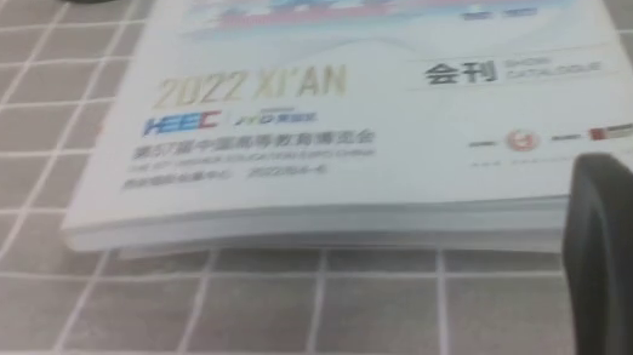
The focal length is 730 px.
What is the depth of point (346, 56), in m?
0.317
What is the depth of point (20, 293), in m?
0.306
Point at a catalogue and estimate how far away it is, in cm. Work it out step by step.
Position in the image: (359, 41)
Opposite edges: (136, 47), (620, 44)
Size in the image = sqrt((620 - 136)^2 + (47 - 44)^2) = 484 px
Real size: about 21.3 cm
Distance from the camera = focal length * real size / size in the image = 730 * 21.3 / 484 = 32.1 cm
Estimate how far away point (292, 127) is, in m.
0.284
